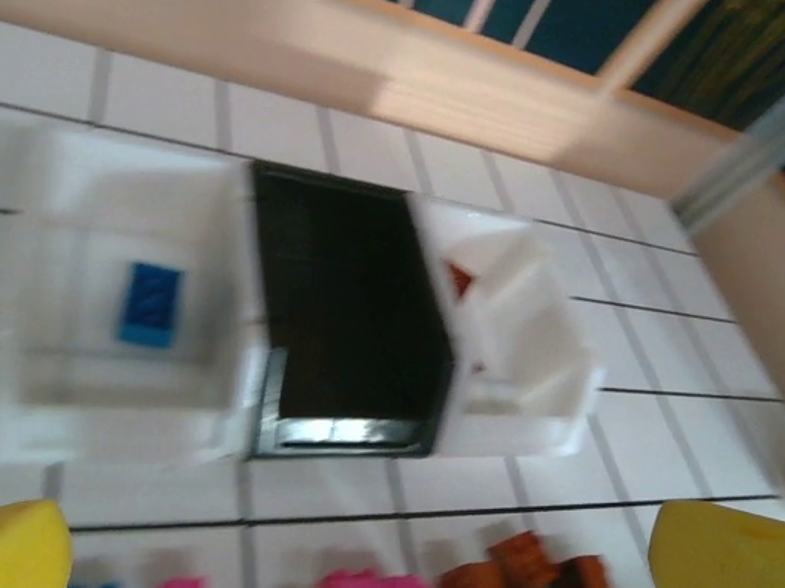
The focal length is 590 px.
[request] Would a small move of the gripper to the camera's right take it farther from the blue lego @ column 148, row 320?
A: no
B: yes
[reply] B
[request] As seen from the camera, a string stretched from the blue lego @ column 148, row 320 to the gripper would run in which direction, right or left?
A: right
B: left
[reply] A
